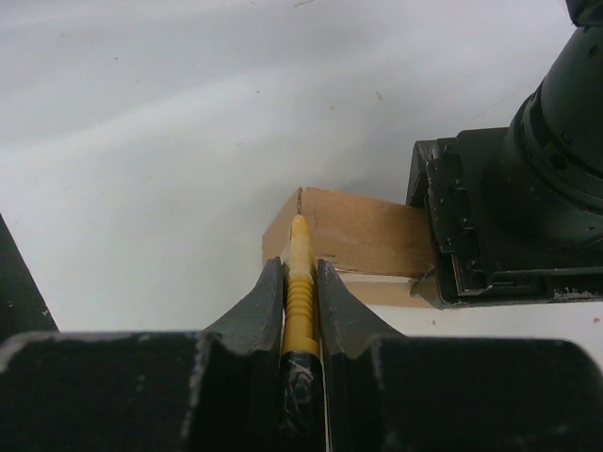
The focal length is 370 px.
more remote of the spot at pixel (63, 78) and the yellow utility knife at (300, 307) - The spot at pixel (63, 78)
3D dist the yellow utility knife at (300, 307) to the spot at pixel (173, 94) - 10.5 in
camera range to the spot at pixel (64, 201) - 10.4 in
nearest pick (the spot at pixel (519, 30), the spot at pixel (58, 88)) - The spot at pixel (58, 88)
